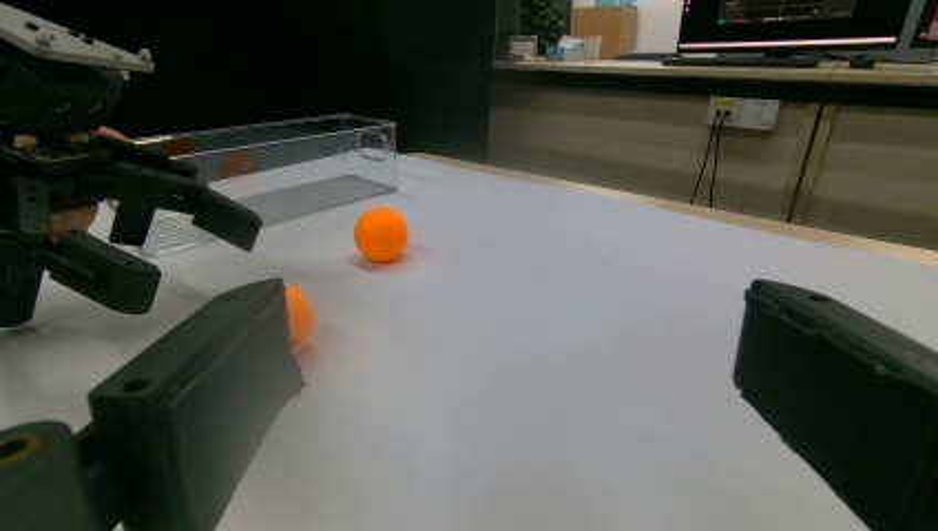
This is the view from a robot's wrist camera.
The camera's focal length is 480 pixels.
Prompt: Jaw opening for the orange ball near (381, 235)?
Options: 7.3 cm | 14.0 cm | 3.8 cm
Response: 3.8 cm

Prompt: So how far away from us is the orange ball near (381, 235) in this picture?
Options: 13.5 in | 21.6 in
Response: 13.5 in

